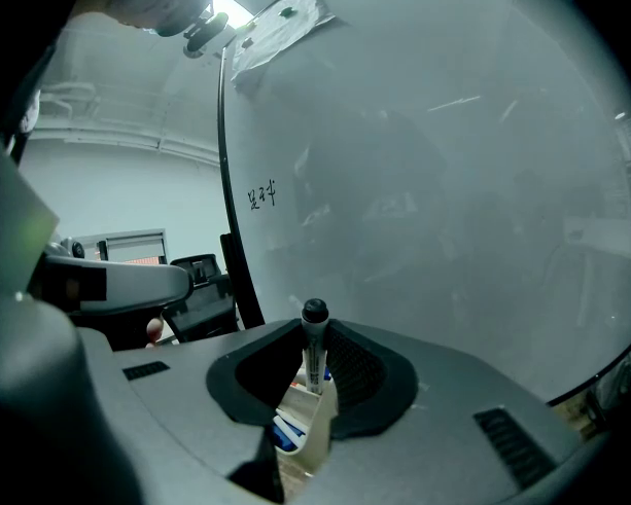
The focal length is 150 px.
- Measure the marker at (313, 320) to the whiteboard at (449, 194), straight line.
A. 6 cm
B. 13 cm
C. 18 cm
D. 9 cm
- B.
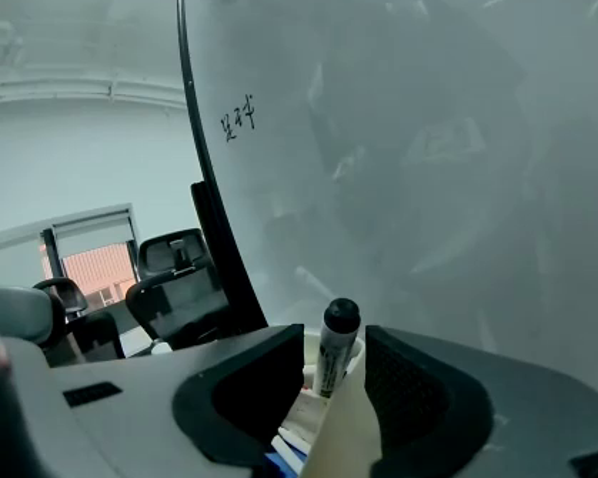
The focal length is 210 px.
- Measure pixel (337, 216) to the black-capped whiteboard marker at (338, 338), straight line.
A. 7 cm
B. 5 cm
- A.
